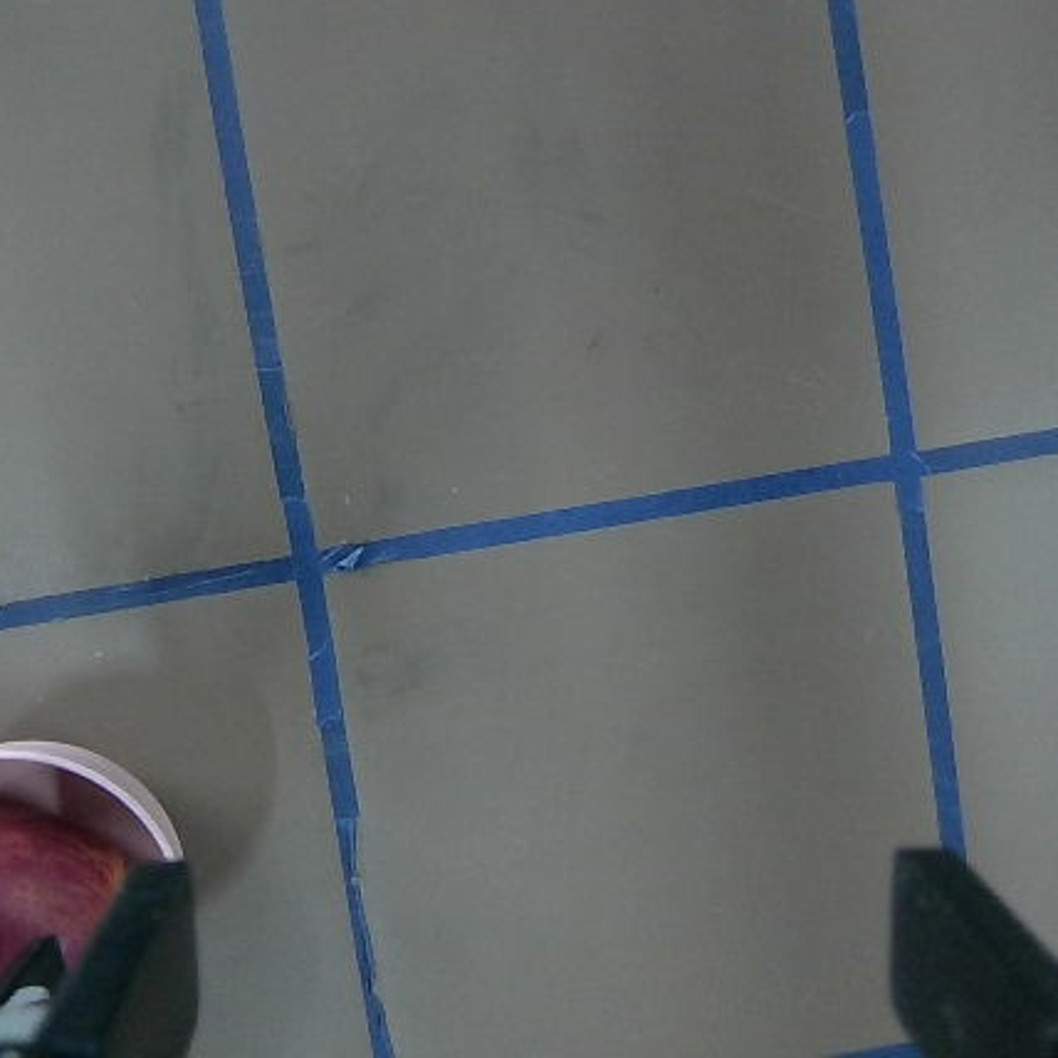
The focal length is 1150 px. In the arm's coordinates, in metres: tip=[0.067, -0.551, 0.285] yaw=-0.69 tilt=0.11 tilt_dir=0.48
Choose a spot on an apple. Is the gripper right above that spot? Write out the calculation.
Apple: pixel (8, 873)
Spot straight below the gripper: (458, 614)
Gap right in the image ~ -0.156 m
Gap up in the image ~ -0.077 m
Image right, in the arm's axes = (cos(yaw), sin(yaw)) = (cos(-0.69), sin(-0.69)) = (0.771, -0.637)
Image up, in the arm's axes = (-sin(yaw), cos(yaw)) = (0.637, 0.771)
Move = gap right * image right + gap up * image up = -0.156 * (0.771, -0.637) + (-0.077) * (0.637, 0.771) = (-0.169, 0.040) m
Goal = tip + move = (0.067, -0.551) + (-0.169, 0.040) = (-0.102, -0.511) m
Distance to move = sqrt((-0.169)**2 + 0.040**2) = 0.174 m
Lined up (within 0.02 m)? 0.174 >= 0.02, so no
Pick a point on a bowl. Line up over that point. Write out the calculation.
Bowl: pixel (75, 784)
Spot straight below the gripper: (458, 614)
Gap right in the image ~ -0.145 m
Gap up in the image ~ -0.059 m
Image right, in the arm's axes = (cos(yaw), sin(yaw)) = (cos(-0.69), sin(-0.69)) = (0.771, -0.637)
Image up, in the arm's axes = (-sin(yaw), cos(yaw)) = (0.637, 0.771)
Move = gap right * image right + gap up * image up = -0.145 * (0.771, -0.637) + (-0.059) * (0.637, 0.771) = (-0.149, 0.047) m
Goal = tip + move = (0.067, -0.551) + (-0.149, 0.047) = (-0.082, -0.504) m
Distance to move = sqrt((-0.149)**2 + 0.047**2) = 0.156 m
Lined up already (within 0.02 m)? 0.156 >= 0.02, so no
